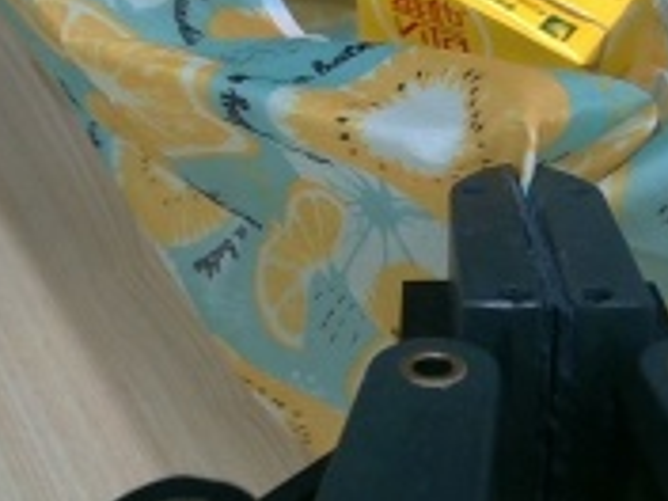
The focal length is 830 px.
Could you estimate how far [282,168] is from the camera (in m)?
0.167

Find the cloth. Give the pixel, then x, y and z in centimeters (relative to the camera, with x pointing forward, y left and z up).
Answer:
(411,119), at (14.4, -1.4, 2.3)

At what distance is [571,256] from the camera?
8.7cm

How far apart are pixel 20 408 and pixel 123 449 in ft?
0.110

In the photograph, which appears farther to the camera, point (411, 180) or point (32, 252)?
point (32, 252)

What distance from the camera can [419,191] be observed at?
14.6 cm

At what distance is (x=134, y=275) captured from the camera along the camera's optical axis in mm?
272

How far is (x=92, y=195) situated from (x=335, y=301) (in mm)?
141

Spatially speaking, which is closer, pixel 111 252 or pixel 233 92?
pixel 233 92

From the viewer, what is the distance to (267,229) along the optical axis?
0.180 metres

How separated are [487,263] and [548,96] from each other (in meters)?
0.064

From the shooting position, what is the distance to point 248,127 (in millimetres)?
166

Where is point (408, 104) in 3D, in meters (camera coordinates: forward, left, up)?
(0.146, -0.014, 0.026)

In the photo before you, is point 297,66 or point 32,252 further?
point 32,252

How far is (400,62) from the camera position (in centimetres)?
15.4

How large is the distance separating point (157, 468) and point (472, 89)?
15.1cm

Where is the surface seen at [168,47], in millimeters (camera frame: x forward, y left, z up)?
(182, 35, 44)

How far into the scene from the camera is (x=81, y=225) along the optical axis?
28.3 cm
